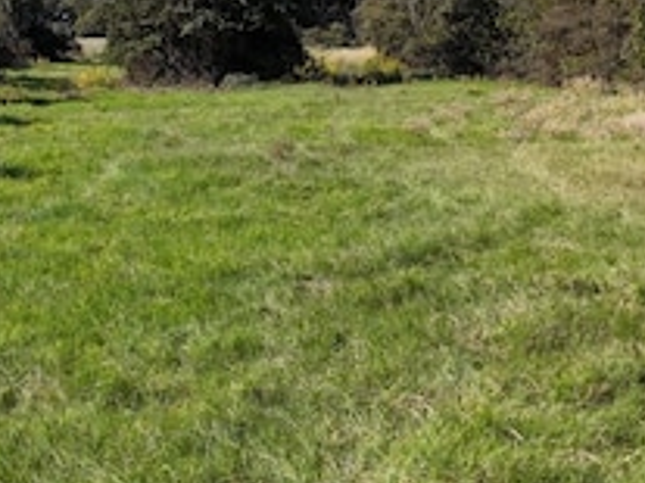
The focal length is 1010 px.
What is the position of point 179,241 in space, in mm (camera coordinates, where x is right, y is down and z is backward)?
(-1101, -8, -7654)

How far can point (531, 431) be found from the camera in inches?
167

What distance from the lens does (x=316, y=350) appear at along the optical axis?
525cm

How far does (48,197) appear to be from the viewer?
943 centimetres

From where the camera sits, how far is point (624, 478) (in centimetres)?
383

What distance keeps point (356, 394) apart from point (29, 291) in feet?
8.46

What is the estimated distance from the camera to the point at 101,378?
15.8ft

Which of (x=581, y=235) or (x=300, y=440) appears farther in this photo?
(x=581, y=235)

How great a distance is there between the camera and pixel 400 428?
168 inches

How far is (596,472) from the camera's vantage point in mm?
3906

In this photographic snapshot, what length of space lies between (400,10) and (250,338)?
34680mm

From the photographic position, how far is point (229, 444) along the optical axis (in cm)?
408

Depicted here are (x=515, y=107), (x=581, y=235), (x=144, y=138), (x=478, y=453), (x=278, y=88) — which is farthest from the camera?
(x=278, y=88)

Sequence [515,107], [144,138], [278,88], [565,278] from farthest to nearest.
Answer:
[278,88]
[515,107]
[144,138]
[565,278]

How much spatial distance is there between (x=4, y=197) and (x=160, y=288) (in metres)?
3.65

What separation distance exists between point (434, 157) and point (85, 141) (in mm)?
4837

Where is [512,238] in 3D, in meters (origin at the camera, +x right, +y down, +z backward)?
(1.41, -0.04, -7.83)

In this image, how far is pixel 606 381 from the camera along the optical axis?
4.77 m

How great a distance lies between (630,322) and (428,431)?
6.32 ft

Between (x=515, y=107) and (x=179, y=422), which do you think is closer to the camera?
(x=179, y=422)

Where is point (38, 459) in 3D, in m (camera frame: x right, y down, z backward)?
(-1.11, 0.84, -3.94)

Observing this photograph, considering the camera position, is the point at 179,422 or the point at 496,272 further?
the point at 496,272

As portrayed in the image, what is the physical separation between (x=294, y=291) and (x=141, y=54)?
26.5m
